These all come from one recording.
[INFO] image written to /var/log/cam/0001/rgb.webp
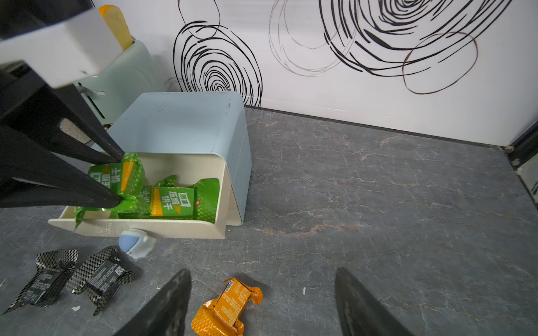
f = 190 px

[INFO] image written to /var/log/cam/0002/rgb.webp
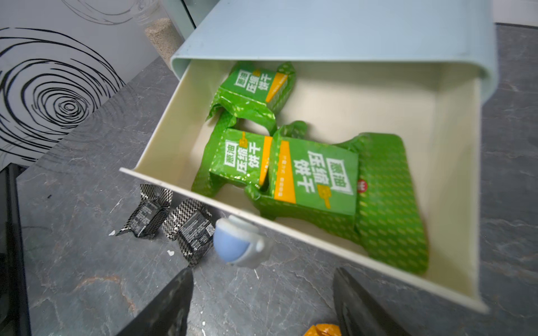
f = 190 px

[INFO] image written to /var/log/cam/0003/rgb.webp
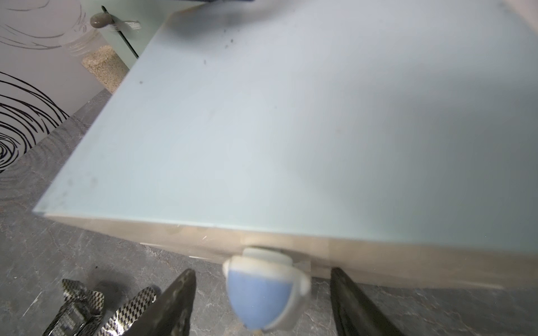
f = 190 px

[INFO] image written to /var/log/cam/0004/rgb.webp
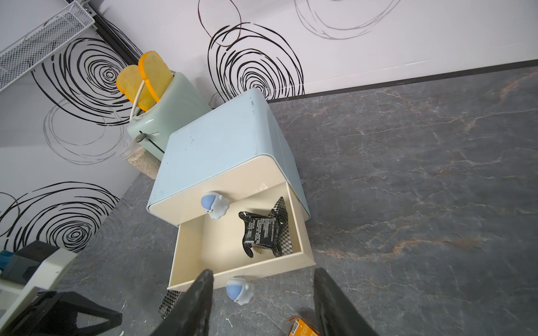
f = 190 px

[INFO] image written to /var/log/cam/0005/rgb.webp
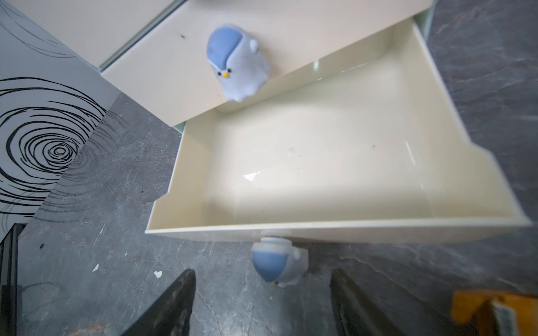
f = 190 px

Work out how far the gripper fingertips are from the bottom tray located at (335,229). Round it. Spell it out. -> Four centimetres
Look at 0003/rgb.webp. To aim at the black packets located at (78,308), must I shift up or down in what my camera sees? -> Down
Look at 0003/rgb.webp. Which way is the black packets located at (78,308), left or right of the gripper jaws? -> Left
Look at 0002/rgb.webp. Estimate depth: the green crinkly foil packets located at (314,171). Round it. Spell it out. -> Nine centimetres
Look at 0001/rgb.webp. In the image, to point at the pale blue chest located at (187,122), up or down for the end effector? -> Up
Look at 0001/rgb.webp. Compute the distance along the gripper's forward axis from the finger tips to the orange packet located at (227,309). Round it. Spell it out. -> Eight centimetres
